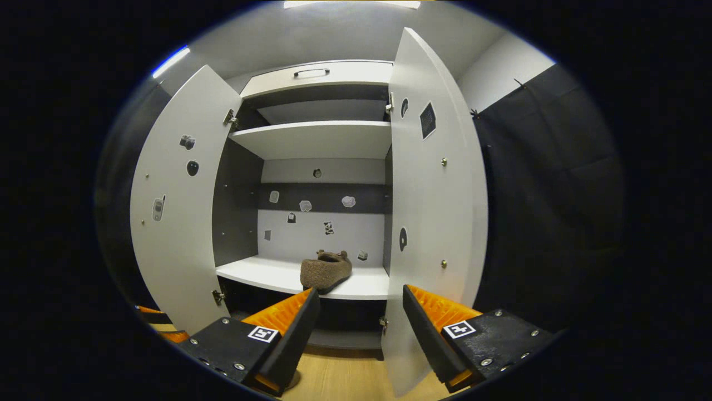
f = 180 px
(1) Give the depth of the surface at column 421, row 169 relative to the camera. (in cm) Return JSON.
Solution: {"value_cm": 19.3}
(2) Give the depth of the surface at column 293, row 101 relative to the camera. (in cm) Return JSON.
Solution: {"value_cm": 43.8}
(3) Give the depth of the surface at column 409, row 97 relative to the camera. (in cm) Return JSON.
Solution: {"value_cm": 22.0}
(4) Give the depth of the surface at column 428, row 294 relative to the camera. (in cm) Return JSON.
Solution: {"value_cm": 11.7}
